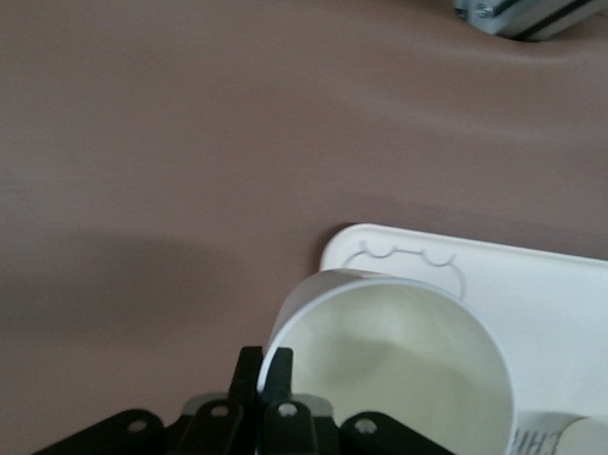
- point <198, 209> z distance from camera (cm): 35
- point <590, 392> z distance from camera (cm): 40
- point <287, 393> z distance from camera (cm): 13
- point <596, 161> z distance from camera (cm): 41
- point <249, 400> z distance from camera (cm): 13
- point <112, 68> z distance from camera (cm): 33
